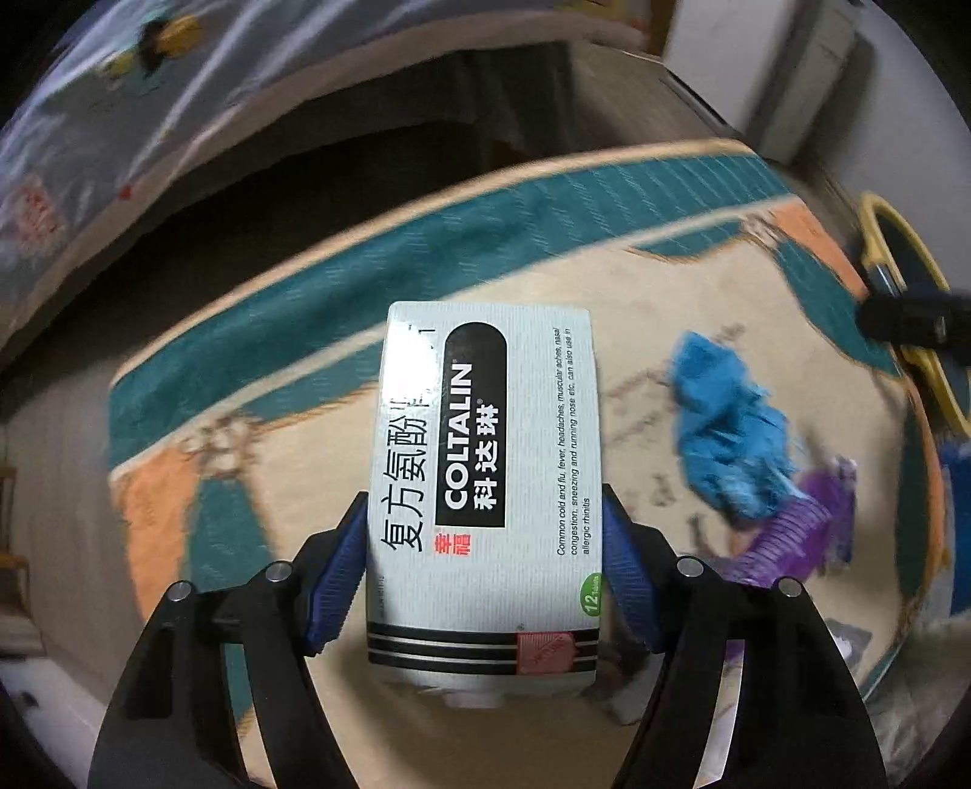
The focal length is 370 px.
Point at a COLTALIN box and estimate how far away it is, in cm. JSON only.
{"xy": [483, 510], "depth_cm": 10.3}
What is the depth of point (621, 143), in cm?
53.1
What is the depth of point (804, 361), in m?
0.144
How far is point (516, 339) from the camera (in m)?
0.120
